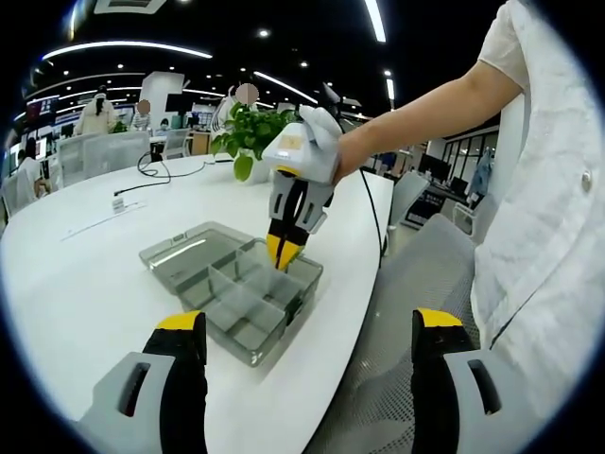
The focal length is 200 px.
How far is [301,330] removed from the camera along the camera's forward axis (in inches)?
8.79

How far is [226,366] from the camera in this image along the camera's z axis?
0.16 meters

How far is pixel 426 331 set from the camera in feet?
0.24

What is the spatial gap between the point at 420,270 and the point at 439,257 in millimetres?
35

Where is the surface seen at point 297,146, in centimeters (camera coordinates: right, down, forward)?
(-0.9, -7.8, 18.2)

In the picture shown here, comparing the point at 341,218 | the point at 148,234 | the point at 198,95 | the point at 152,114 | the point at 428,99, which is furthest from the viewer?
the point at 198,95

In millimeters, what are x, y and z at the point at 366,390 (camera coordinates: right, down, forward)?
(62, 172, 151)

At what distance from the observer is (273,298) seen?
260 millimetres

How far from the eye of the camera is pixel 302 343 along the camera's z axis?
0.20m

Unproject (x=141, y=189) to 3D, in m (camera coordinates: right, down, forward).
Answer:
(-0.563, -0.126, 0.496)

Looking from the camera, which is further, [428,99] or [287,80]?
[287,80]

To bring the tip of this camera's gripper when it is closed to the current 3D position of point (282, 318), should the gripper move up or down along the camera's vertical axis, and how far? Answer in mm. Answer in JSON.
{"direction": "down", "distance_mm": 34}

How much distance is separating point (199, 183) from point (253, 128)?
27.8 cm

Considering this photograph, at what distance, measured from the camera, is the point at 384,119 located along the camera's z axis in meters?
0.23

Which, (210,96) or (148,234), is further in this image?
(210,96)

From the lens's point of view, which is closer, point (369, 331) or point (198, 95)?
point (369, 331)

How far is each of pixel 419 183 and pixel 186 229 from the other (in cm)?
120.7

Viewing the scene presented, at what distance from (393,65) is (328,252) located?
4.25 meters

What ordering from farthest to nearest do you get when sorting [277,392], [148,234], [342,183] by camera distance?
[342,183], [148,234], [277,392]

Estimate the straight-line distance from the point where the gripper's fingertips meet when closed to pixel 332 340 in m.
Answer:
0.13

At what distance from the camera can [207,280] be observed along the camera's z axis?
0.742 feet

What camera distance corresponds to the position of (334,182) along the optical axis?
0.778 feet

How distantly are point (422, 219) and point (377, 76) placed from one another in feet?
10.58

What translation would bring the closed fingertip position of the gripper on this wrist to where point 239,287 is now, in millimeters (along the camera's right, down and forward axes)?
(-76, 7, 85)

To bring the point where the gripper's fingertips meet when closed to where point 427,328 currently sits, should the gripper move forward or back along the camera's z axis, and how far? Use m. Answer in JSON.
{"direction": "back", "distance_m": 0.038}

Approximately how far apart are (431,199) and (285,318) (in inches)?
120.11

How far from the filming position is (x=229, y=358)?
6.53 inches
